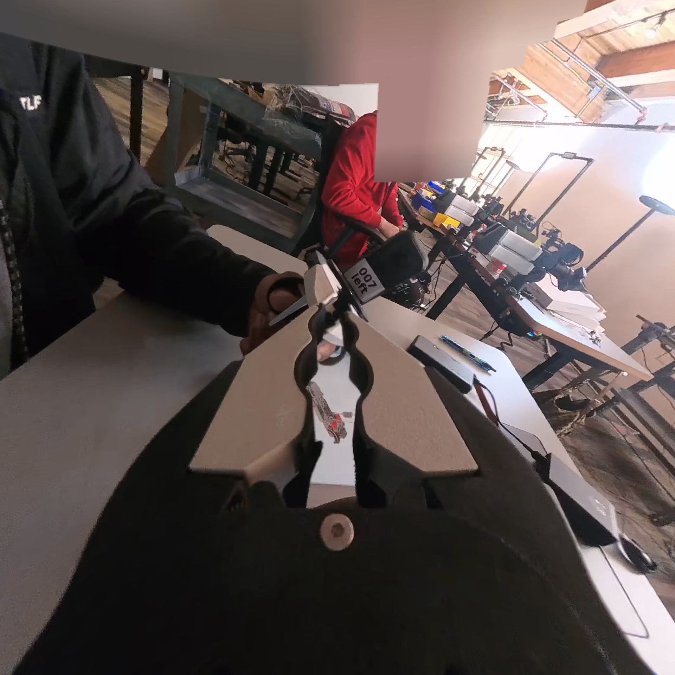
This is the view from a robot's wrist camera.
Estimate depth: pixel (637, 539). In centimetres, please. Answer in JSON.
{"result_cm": 174.4}

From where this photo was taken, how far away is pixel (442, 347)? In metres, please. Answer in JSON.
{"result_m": 0.615}

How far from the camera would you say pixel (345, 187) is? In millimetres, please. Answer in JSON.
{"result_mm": 1123}

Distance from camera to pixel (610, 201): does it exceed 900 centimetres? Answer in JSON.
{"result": false}

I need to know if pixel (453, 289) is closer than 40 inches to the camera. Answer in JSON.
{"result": false}

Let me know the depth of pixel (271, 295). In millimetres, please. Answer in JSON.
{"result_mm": 285}

